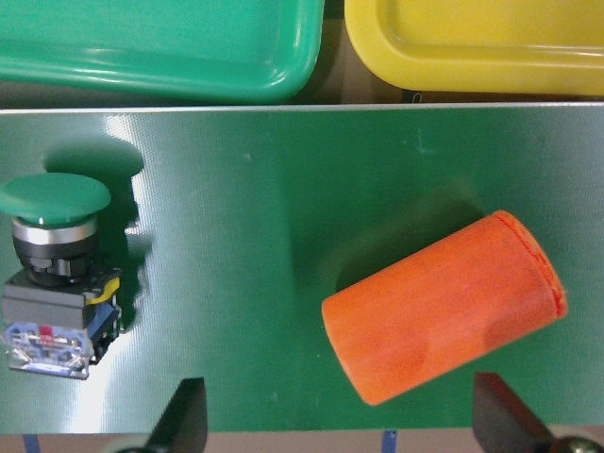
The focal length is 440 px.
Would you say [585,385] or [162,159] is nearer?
[162,159]

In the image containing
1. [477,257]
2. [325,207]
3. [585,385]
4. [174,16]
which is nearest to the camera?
[477,257]

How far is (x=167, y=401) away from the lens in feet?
0.68

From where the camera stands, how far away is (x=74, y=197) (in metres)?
0.16

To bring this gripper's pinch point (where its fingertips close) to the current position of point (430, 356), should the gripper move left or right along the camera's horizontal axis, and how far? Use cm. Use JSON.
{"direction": "right", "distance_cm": 3.4}

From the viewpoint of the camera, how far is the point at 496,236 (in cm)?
15.9

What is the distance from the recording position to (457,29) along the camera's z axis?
0.744ft

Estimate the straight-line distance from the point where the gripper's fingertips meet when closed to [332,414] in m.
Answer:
0.06

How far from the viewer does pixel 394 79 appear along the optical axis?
8.12 inches

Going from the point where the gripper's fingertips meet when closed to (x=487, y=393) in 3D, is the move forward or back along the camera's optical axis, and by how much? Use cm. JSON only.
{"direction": "back", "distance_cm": 2.7}

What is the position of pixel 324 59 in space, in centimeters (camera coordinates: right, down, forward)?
(1.1, -8.8, 23.2)

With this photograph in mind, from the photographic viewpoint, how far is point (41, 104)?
236mm

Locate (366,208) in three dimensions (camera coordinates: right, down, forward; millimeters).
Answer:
(26, -8, 181)

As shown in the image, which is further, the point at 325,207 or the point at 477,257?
the point at 325,207

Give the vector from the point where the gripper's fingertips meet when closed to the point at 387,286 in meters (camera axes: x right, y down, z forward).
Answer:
(0.019, -0.035, 0.004)

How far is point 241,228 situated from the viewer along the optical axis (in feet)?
0.60

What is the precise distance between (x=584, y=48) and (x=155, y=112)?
219 mm

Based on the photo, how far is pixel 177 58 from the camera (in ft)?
0.75

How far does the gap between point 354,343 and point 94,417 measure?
137 millimetres

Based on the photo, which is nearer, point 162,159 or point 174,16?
point 162,159

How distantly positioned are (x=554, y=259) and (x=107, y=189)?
0.618 ft

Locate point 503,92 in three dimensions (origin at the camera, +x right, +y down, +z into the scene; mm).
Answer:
(95, -64, 209)

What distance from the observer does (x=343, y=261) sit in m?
0.19

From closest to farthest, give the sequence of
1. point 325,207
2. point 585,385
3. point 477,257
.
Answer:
point 477,257 < point 325,207 < point 585,385

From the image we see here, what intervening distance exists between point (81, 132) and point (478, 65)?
176 millimetres

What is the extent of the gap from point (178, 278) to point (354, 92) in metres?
0.13

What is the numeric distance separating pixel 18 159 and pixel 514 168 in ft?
0.66
